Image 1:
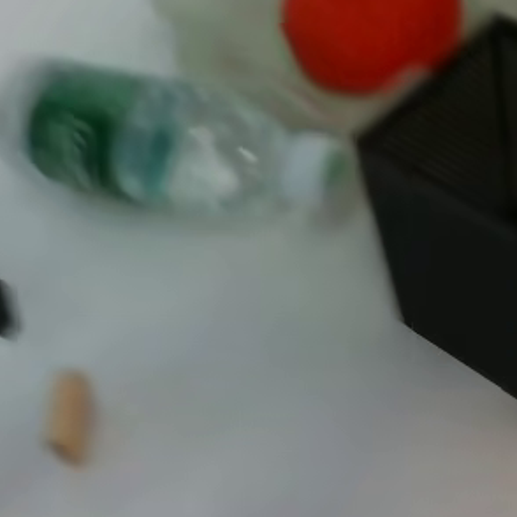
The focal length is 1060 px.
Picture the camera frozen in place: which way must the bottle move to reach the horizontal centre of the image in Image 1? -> Right
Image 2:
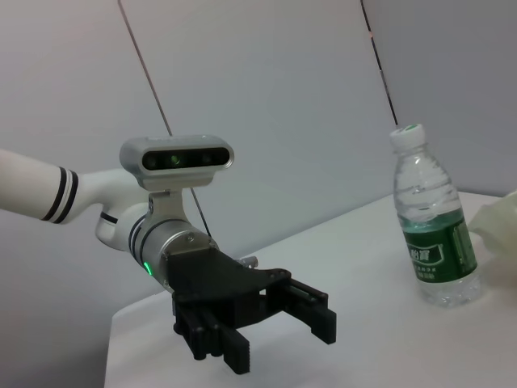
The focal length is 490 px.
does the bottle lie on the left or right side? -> Right
